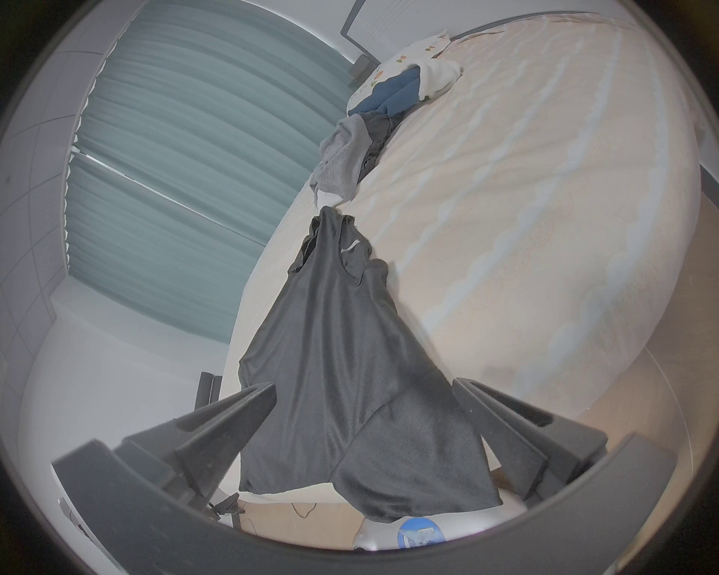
- How big is the depth gap between the spot at x=356, y=118 and the spot at x=453, y=445?
- 24.7 cm more distance.
- How big is the depth gap between the spot at x=243, y=201 and the spot at x=506, y=189?
- 126.0 cm more distance.
- How big is the depth gap between the spot at x=219, y=353 and the spot at x=464, y=399?
- 209.2 cm more distance.
- Length of the straight line joining the spot at x=219, y=318 and the spot at x=219, y=353?
- Approximately 54.2 cm.
- Guess how far the spot at x=219, y=318 is from the lens.
- I'd estimate 203.7 cm.
